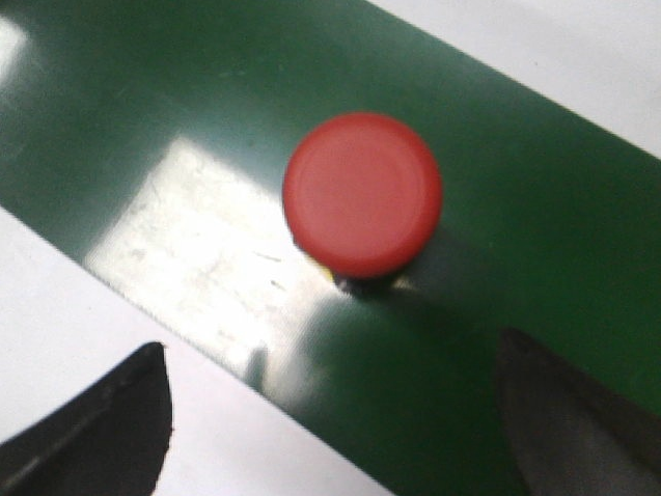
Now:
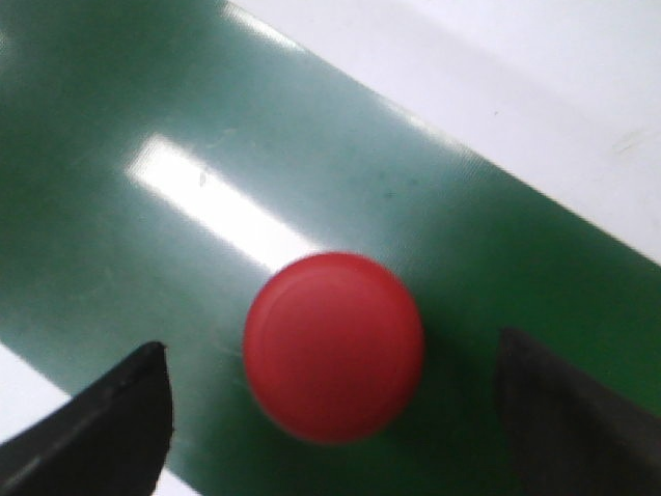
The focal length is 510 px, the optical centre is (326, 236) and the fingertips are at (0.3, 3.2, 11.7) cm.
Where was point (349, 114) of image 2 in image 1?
[374, 39]
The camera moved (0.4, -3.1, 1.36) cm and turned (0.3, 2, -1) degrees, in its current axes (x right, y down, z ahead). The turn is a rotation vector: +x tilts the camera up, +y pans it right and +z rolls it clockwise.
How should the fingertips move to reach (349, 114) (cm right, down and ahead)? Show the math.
Same point in image 1: (374, 39)
Lens distortion: small
Corrected for the turn = (374, 39) rotated by (-0.3, -2, 1) degrees = (359, 43)
Disparity in y = 43 - 114 = -71 px
Pixels from centre = 43 - 236 = -193 px
Depth = (focal length * move down - pixels from centre * move ahead) / disparity = (510 * (-3.1) - (-193) * 1.36) / (-71) = (-1581 - (-262.48)) / (-71) = -1318.52 / (-71) = 18.6 cm
Right of the camera = (x - centre x) * depth / focal length = (349 - 326) * 18.6 / 510 = 0.8 cm
Down from the camera = (y - centre y) * depth / focal length = (114 - 236) * 18.6 / 510 = -4.4 cm
From the fingertips = (right, down, depth) - fingertips = (0.8, -4.4, 18.6) - (0.3, 3.2, 11.7) = (0.5, -7.6, 6.9) cm
Would the fingertips close on that exact spot? no
